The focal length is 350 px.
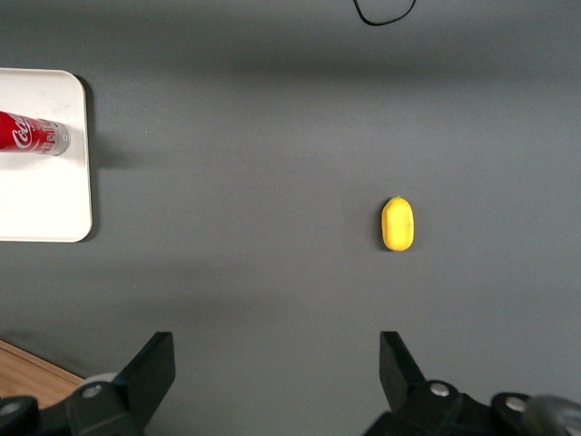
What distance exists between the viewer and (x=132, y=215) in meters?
0.568

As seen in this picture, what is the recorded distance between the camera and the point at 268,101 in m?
0.551

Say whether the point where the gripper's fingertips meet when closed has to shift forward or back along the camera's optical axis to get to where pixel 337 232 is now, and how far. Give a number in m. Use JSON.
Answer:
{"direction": "forward", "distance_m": 0.428}

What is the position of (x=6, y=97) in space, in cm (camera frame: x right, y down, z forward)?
(-44.6, -18.7, 53.6)

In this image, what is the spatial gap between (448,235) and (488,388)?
300mm

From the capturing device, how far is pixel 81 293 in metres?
0.582

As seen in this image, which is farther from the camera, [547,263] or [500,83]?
[547,263]

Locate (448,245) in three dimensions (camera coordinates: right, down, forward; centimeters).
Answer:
(26.2, 4.7, 59.3)

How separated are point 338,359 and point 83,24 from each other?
677 mm

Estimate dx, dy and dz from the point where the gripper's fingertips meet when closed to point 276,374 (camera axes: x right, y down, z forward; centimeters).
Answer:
(-2.3, 22.3, 46.0)

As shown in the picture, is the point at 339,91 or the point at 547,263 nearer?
the point at 339,91

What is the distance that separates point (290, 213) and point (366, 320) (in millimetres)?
227

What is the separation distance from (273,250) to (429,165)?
29.2cm

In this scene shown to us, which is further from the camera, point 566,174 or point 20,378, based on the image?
point 566,174

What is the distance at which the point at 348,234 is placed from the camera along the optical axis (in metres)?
0.584

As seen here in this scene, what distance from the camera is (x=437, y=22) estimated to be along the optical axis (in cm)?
54.4

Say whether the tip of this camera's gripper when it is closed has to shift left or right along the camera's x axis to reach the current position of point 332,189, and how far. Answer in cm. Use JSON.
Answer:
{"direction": "right", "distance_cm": 7.1}

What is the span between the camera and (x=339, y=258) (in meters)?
0.589

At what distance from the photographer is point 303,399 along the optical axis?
623 mm

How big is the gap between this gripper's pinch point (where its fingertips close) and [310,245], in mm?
431

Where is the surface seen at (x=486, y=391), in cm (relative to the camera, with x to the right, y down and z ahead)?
(35.0, 31.8, 63.4)

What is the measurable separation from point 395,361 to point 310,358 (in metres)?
0.540

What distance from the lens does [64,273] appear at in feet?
1.893

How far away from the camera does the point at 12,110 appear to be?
0.539 meters

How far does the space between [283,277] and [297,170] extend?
18.0 cm
